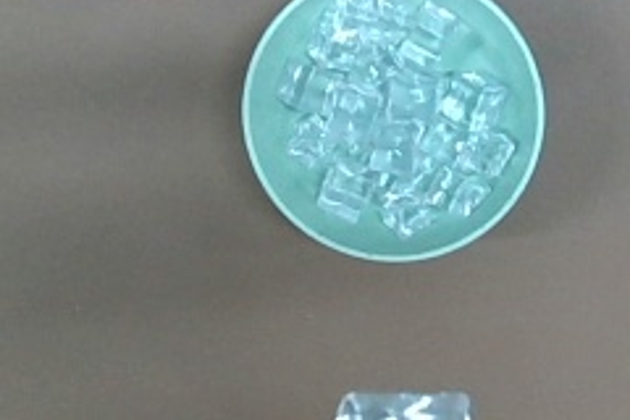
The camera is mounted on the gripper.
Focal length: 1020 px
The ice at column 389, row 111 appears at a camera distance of 48 centimetres.
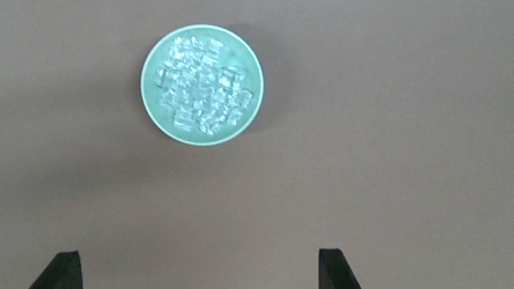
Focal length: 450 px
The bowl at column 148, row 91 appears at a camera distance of 50 centimetres.
